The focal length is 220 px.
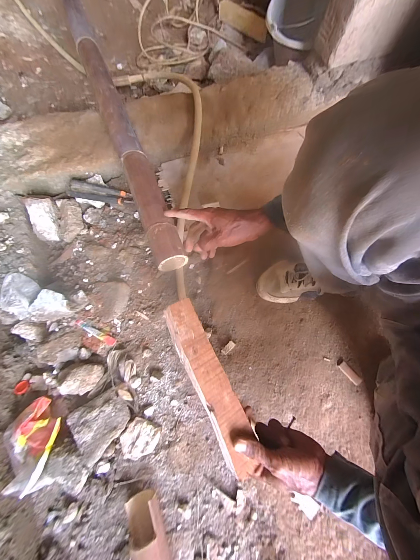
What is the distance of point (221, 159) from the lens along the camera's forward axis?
2.221ft

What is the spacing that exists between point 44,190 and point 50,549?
776 mm

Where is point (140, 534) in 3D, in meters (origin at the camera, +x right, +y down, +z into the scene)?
(-0.119, 0.432, 0.379)

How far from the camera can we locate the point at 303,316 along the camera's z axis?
532mm

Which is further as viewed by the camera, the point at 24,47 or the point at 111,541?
the point at 24,47

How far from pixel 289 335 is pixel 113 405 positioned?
0.41m

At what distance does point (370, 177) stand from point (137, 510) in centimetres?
59.6

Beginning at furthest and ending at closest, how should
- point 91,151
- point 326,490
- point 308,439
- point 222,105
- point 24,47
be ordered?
point 24,47 > point 222,105 > point 91,151 > point 308,439 > point 326,490

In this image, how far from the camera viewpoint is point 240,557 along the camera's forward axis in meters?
0.41

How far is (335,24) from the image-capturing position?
578 millimetres

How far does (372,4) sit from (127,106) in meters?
0.65

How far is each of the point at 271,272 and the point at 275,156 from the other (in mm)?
403

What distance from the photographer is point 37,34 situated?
88.8 cm

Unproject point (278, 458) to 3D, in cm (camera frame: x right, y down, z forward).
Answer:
(9.3, 24.2, 30.4)

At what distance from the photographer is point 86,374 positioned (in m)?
0.46

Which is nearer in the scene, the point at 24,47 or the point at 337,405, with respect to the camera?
the point at 337,405

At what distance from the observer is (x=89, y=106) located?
2.678ft

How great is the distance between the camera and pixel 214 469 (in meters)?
0.45

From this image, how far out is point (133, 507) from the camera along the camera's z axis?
1.339 ft

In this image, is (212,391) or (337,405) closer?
(212,391)

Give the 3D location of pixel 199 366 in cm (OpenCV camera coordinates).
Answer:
(-1.5, 13.0, 33.4)

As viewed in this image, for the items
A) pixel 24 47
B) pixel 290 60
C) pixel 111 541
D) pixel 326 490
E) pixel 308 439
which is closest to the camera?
pixel 326 490

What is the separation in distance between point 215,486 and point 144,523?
0.452 feet
